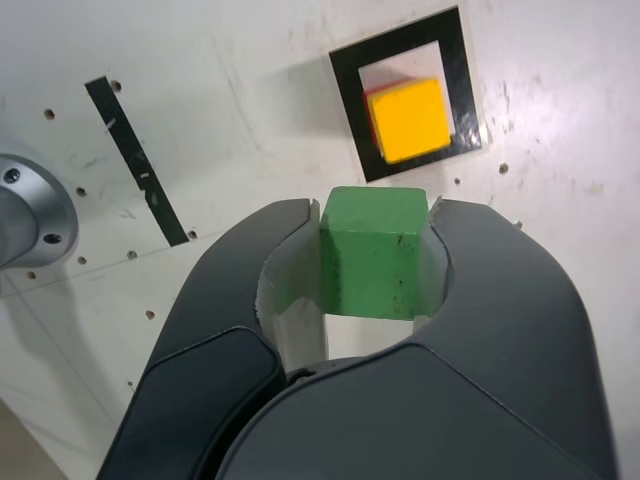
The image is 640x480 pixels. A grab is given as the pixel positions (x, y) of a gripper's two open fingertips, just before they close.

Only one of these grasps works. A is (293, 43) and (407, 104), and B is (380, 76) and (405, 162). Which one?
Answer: B

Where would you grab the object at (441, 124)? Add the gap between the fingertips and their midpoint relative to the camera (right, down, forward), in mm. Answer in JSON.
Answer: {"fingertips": [[360, 132], [449, 102]], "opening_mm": 65, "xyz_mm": [63, -88, 279]}

